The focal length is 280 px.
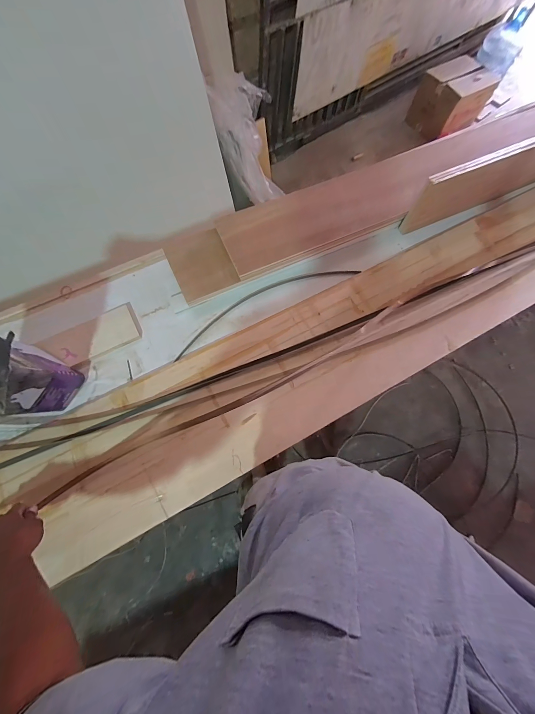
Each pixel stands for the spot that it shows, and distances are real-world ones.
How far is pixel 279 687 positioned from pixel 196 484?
0.492 meters

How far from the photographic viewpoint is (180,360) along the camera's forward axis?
27.67 inches

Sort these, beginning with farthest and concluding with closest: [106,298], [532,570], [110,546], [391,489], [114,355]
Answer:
[532,570], [106,298], [114,355], [110,546], [391,489]

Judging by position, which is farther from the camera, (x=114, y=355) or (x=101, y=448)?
(x=114, y=355)

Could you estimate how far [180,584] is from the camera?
1.247 m

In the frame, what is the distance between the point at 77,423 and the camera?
64.8 centimetres

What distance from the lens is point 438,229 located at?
0.854 m

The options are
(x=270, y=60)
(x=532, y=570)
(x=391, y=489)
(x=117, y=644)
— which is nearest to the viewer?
(x=391, y=489)

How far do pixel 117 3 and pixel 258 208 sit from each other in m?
0.840

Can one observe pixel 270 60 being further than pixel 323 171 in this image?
No

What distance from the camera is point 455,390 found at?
1.528m

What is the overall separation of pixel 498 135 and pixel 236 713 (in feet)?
4.481

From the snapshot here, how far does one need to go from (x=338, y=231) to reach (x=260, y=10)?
1498 mm

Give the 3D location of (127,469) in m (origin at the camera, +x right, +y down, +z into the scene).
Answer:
(-0.317, 0.254, 0.627)

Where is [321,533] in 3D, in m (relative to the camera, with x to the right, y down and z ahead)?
(0.054, 0.179, 0.284)

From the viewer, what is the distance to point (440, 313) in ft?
2.532

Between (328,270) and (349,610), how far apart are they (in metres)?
0.746

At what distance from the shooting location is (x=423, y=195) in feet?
2.565

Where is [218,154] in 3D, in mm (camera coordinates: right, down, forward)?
(-233, -963, 1303)

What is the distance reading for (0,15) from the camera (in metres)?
0.710

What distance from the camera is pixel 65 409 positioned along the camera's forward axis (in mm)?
667

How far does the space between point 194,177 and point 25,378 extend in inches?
47.41

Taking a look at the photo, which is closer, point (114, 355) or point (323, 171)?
point (114, 355)
